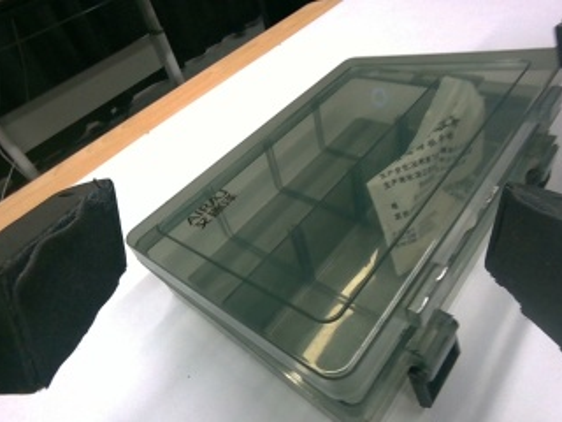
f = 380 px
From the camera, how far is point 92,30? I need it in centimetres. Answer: Around 159.8 centimetres
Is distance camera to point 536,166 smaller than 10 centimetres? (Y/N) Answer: N
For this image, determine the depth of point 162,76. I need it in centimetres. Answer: Around 189.7 centimetres
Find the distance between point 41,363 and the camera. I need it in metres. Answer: Around 0.064 metres
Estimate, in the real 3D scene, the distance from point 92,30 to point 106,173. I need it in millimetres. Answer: Around 1600 millimetres
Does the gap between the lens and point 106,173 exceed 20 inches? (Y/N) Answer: N
